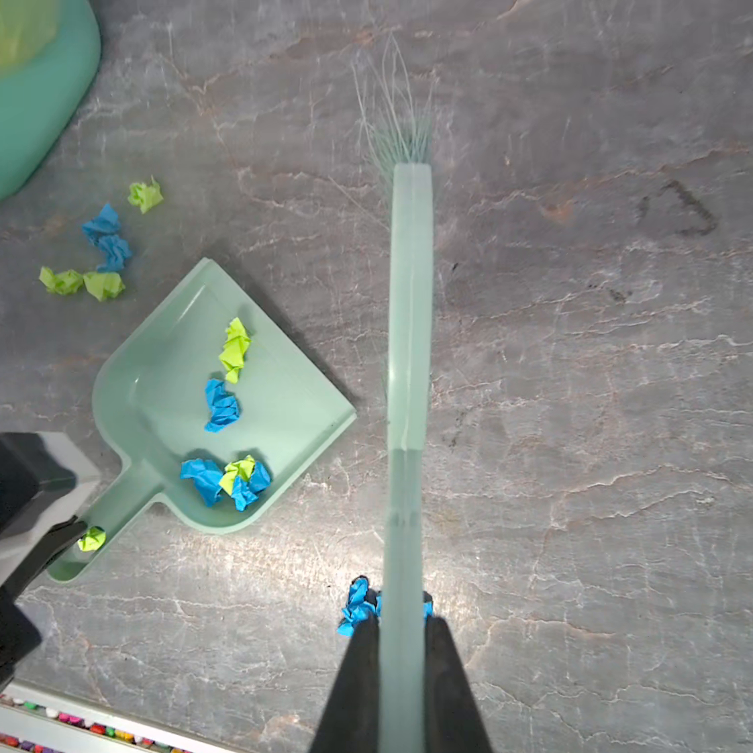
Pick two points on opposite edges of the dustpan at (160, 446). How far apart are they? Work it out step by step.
Physical size ≈ 13.9 cm
Edge pixels: (95, 383), (243, 526)
Size in the image = √((243 − 95)² + (526 − 383)²) = 206 px
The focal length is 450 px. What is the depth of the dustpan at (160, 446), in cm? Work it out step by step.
Distance from the camera = focal length × physical size ÷ size in the image = 450 × 13.9 ÷ 206 = 30.4 cm
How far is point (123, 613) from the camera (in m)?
0.349
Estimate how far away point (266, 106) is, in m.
0.331
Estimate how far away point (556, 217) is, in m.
0.304
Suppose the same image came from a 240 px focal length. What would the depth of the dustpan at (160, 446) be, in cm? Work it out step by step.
Distance from the camera = focal length × physical size ÷ size in the image = 240 × 13.9 ÷ 206 = 16.2 cm
